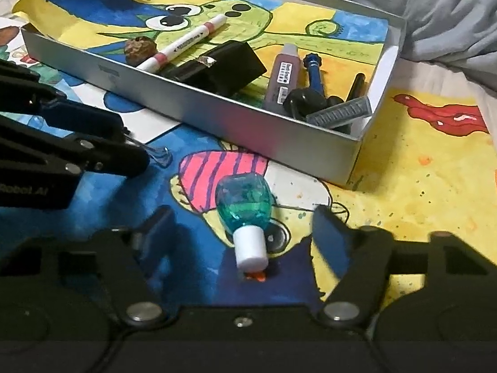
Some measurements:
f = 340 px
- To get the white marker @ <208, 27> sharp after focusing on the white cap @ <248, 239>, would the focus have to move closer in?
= no
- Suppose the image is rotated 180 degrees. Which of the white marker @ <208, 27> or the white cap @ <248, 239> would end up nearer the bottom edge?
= the white marker
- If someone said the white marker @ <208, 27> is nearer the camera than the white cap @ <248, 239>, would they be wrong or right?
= wrong
